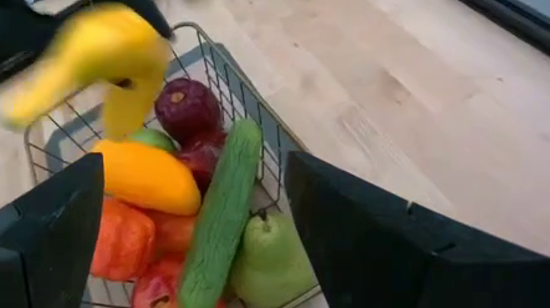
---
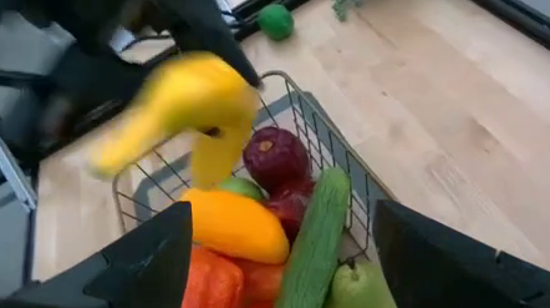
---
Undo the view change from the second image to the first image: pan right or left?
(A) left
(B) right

(A) left

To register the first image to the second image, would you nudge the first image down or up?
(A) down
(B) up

(A) down

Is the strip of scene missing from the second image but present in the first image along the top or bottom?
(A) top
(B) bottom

(B) bottom

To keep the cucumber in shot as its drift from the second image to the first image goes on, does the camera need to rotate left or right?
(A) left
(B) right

(A) left

